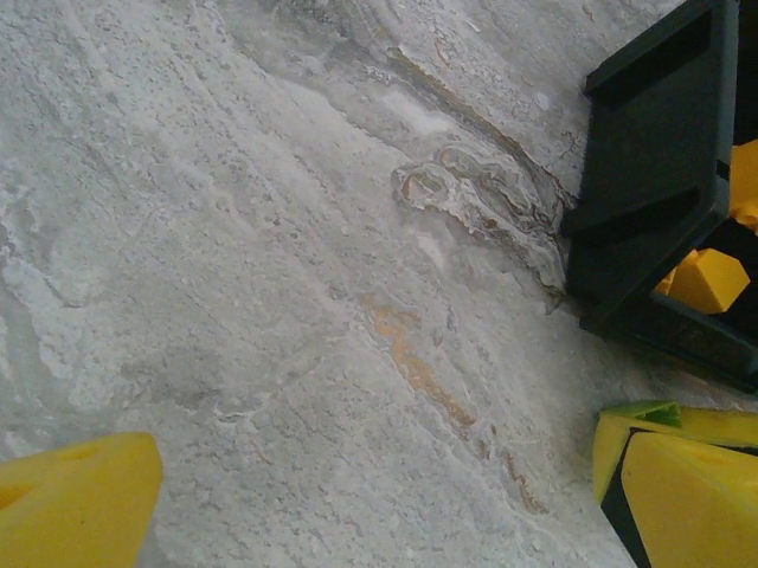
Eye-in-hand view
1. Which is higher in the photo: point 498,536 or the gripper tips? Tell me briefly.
In the photo, the gripper tips appear higher than point 498,536.
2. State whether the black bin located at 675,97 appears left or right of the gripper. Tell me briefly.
right
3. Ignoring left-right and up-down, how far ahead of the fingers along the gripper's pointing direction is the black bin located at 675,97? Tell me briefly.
Roughly 0.152 m ahead of the tips.
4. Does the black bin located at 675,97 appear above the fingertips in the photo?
Yes.
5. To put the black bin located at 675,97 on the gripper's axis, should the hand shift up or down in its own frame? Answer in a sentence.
Shift up.
